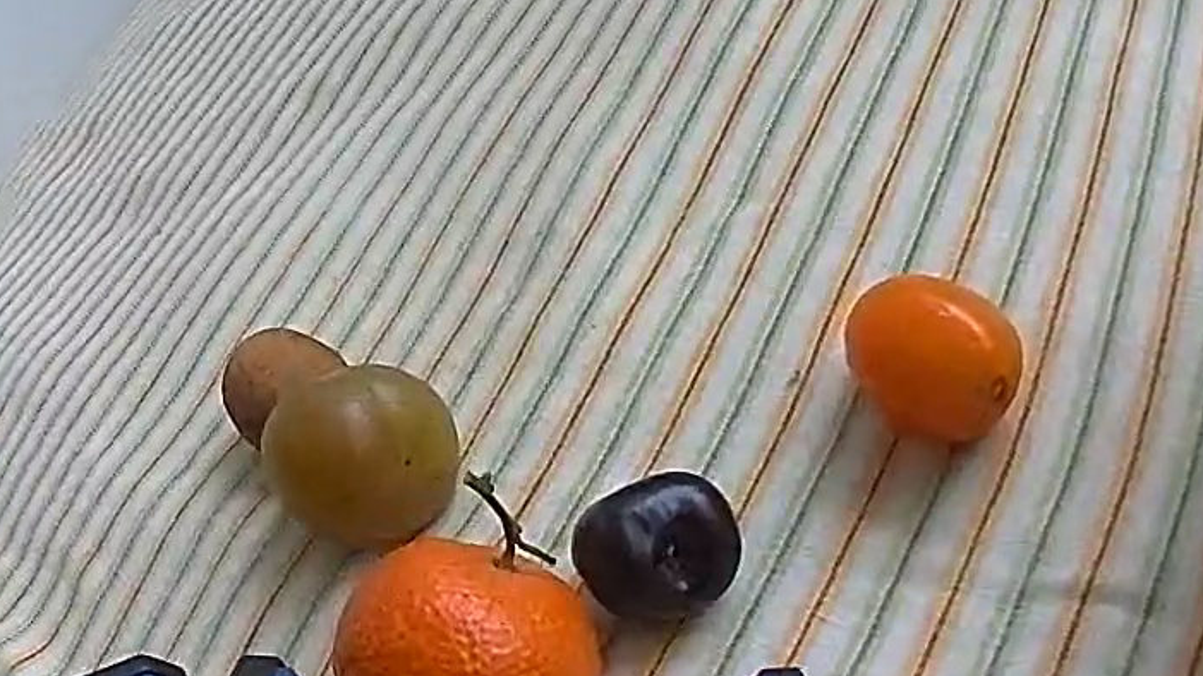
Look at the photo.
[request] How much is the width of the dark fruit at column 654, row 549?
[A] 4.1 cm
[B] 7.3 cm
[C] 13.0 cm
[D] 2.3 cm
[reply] [D] 2.3 cm
